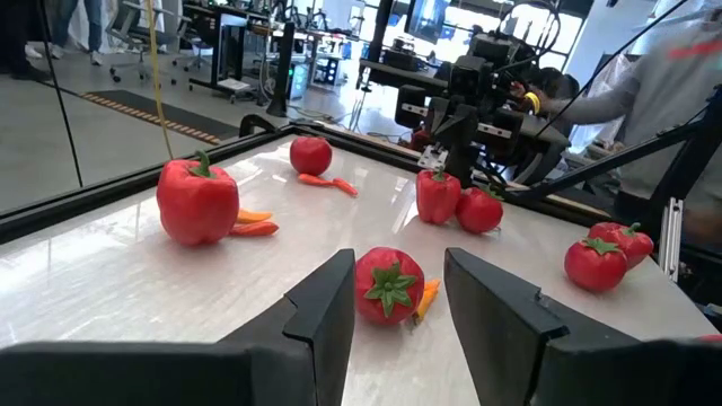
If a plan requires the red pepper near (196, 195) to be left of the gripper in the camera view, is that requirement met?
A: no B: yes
B
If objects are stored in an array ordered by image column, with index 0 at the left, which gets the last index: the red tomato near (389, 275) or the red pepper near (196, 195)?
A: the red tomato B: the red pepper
A
